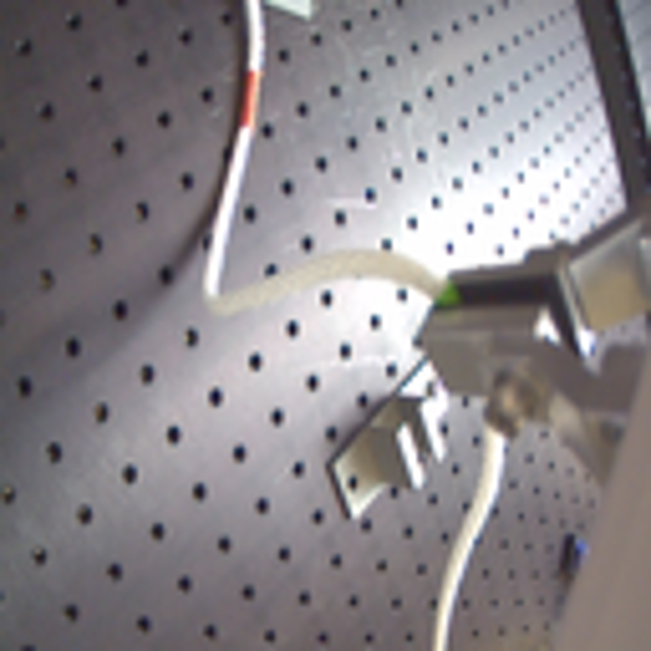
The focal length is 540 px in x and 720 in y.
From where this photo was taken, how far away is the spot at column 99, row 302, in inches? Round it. 8 inches
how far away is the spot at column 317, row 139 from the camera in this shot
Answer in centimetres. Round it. 28 centimetres
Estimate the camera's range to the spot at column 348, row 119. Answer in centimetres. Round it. 29 centimetres
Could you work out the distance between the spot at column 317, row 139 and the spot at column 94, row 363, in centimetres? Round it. 14 centimetres
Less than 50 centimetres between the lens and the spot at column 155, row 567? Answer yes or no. yes
